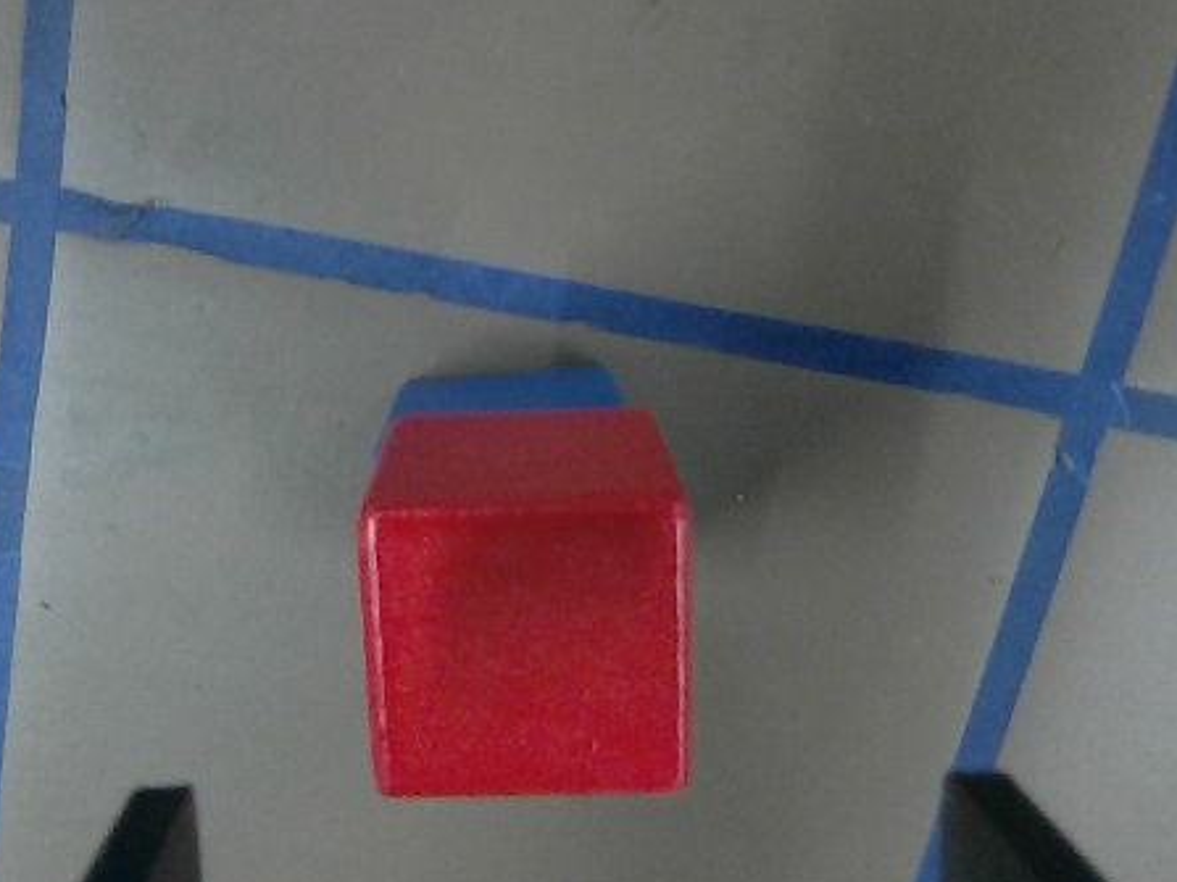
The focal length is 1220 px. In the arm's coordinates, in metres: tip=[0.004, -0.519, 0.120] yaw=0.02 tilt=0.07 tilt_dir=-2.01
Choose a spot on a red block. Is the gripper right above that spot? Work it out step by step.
Red block: at (522, 533)
Going straight down, the gripper lands at: (554, 717)
Offset right in the image ≈ -0.004 m
Offset up in the image ≈ 0.029 m
Image right, in the arm's axes = (cos(yaw), sin(yaw)) = (cos(0.02), sin(0.02)) = (1.000, 0.020)
Image up, in the arm's axes = (-sin(yaw), cos(yaw)) = (-0.020, 1.000)
Move = offset right × image right + offset up × image up = -0.004 × (1.000, 0.020) + 0.029 × (-0.020, 1.000) = (-0.005, 0.029) m
New position = tip + move = (0.004, -0.519) + (-0.005, 0.029) = (-0.001, -0.490) m
Distance to move = √((-0.005)² + 0.029²) = 0.029 m
Lined up (within 0.02 m)? 0.029 ≥ 0.02, so no
